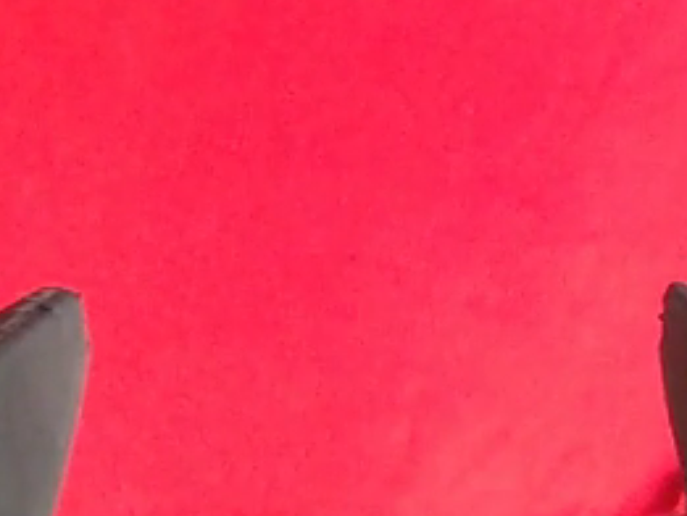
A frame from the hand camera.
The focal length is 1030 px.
How far from the surface at x=77, y=498 is the surface at x=511, y=367 (metres)? Roughly is fine.
0.16 m

How far does the camera sit from the surface at x=293, y=143 (metres)? Roughly is fine.
0.28 m

From where this photo was taken, how far away is the surface at x=511, y=367 (metres)? Roughly is fine.
0.37 m

From the camera's point of view, is the surface at x=648, y=1 more than 0.25 m away? Return a boolean.
True

Please report the distance between the lens and the surface at x=148, y=182. Measure in metres. Roughly is fine.
0.26 m

Estimate depth: the surface at x=238, y=246. Measure in metres. Roughly is fine.
0.28 m

